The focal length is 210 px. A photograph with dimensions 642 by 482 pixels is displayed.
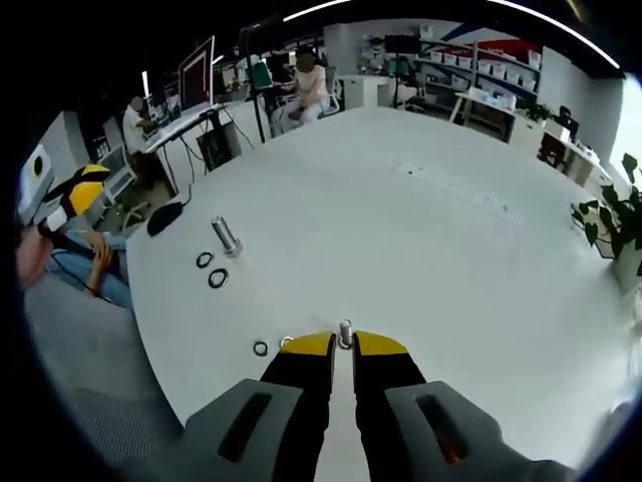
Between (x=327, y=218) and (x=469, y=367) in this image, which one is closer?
(x=469, y=367)

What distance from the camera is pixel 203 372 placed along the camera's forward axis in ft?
0.56

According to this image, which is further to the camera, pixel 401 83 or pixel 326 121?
pixel 401 83

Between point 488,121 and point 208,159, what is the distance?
5046mm

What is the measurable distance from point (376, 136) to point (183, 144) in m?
1.75

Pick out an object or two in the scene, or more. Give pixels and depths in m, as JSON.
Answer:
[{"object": "short metal cylinder", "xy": [226, 236], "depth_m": 0.267}, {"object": "stud", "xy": [345, 331], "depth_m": 0.160}]

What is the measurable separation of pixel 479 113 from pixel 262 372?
5197 mm

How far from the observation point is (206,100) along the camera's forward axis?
44.7 centimetres

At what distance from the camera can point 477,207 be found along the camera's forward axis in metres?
0.33

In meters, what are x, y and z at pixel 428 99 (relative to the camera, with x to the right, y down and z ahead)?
(2.154, -3.257, 3.886)

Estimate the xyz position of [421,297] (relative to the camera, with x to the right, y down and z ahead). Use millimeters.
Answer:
(98, 69, 227)

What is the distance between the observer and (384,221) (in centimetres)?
31.8

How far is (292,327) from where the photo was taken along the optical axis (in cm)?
21.3

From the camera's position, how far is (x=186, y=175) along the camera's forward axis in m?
1.53

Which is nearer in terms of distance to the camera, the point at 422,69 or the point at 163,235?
the point at 163,235

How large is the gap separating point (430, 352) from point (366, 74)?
191.96 inches

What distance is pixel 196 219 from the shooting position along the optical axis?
1.196 ft

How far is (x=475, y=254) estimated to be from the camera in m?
0.26
